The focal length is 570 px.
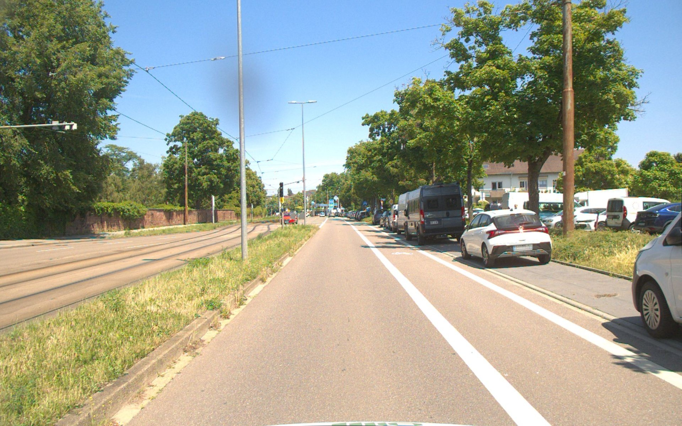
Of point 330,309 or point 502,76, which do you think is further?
point 502,76

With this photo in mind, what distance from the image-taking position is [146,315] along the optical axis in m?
7.66

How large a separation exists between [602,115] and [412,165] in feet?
71.9

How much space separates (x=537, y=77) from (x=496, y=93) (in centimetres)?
235

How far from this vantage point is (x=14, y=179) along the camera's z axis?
1307 inches

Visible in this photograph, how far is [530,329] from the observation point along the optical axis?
25.2 ft

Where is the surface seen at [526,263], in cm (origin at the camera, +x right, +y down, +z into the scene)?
(500, 142, 1597)

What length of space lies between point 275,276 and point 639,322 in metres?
8.31

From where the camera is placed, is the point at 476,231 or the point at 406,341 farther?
the point at 476,231

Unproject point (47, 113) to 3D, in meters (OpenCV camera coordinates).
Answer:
(-20.21, -6.22, 38.74)

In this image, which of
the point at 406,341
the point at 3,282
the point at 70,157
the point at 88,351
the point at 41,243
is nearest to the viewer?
the point at 88,351

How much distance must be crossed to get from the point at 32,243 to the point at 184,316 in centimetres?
3102

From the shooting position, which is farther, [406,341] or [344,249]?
[344,249]

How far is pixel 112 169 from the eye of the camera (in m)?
44.1

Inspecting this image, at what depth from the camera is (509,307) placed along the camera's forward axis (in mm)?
9345

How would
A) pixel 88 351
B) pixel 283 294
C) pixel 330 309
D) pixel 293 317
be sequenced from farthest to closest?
pixel 283 294, pixel 330 309, pixel 293 317, pixel 88 351

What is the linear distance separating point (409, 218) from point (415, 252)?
7435mm

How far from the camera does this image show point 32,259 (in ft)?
75.6

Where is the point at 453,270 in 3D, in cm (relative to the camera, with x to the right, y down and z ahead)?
(285, 154, 1522)

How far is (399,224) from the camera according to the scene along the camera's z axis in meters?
36.4

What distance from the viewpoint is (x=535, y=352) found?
6423 mm

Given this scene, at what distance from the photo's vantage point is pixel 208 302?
8.33 m

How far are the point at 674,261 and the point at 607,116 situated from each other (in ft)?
47.4
